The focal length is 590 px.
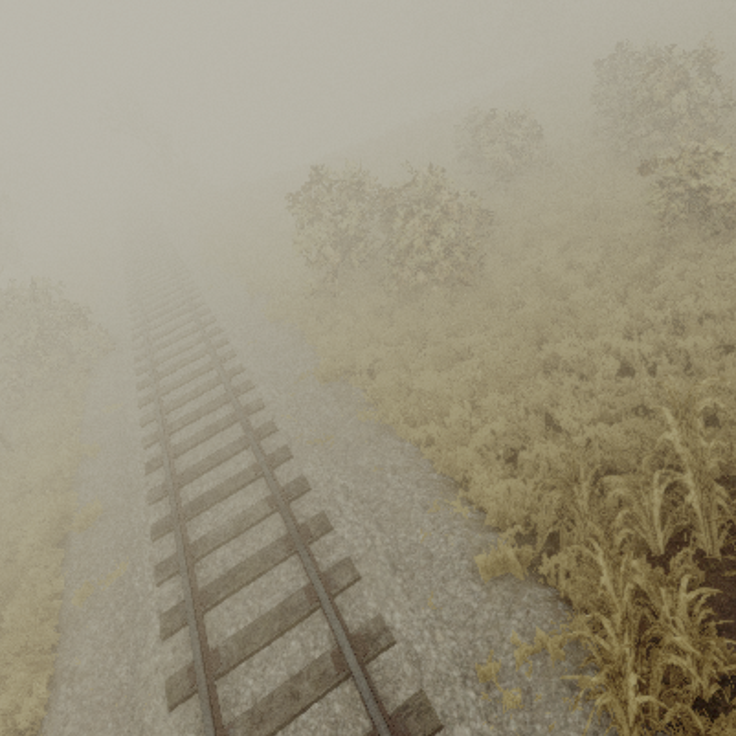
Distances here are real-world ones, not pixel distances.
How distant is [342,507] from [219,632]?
2.17 meters

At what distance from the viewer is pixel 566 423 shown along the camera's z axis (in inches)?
342

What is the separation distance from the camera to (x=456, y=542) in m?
7.70

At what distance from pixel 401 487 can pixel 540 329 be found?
4.43m

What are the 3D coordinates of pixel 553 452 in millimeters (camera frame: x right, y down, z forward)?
(2582, 1120, 8188)

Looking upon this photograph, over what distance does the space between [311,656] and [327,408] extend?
16.5ft

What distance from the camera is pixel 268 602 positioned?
25.9 feet

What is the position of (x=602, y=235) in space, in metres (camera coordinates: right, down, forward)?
(5.55, -3.15, 13.29)

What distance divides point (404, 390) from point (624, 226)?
21.4ft

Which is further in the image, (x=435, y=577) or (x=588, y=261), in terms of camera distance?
(x=588, y=261)

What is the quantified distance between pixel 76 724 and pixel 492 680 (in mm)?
5193

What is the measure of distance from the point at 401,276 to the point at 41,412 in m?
11.4

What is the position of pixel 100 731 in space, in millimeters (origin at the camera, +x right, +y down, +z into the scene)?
(-3084, 4149, 7544)

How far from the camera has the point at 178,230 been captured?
107 feet

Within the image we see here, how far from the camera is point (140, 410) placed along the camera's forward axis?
14.2 meters

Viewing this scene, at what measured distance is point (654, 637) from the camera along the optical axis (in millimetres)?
6319

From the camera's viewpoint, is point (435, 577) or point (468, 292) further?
point (468, 292)

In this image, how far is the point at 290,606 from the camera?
7.62m

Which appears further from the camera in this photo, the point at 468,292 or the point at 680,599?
the point at 468,292

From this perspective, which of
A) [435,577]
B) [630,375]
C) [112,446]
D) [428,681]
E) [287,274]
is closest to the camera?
[428,681]

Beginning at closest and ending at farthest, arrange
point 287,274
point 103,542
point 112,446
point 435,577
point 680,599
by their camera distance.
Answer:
point 680,599
point 435,577
point 103,542
point 112,446
point 287,274

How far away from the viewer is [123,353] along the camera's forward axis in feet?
59.4
